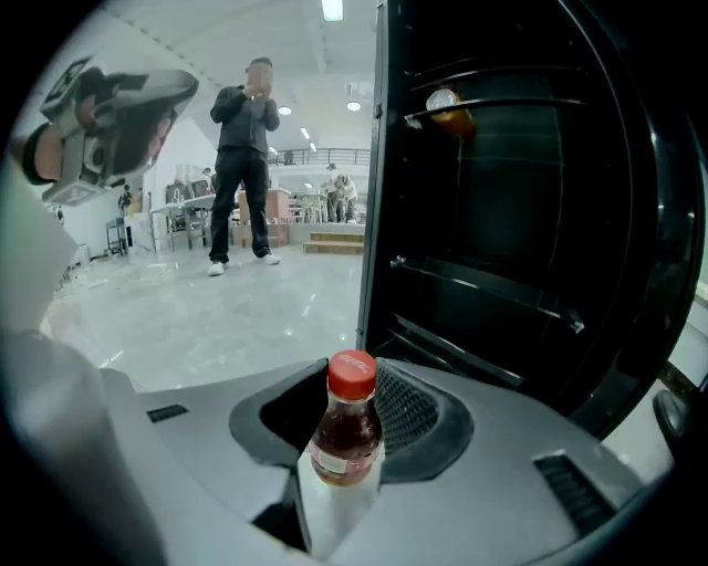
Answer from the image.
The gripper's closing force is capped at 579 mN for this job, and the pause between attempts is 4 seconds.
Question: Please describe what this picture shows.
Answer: A wide-angle view from a gripper shows a red-capped bottle of dark liquid at its jaws, beside an open dark cabinet with shelves, while a person stands in a bright room behind.

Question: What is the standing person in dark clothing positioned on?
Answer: On the shiny, pale floor.

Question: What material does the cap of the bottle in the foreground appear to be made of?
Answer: The cap appears to be made of plastic.

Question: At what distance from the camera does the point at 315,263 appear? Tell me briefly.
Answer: Maybe 132.6 centimeters.

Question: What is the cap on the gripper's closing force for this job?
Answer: The closing force is capped at 579 mN.

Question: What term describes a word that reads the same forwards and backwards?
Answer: A palindrome.

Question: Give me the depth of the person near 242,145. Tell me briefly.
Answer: I'd estimate 77.1 centimeters.

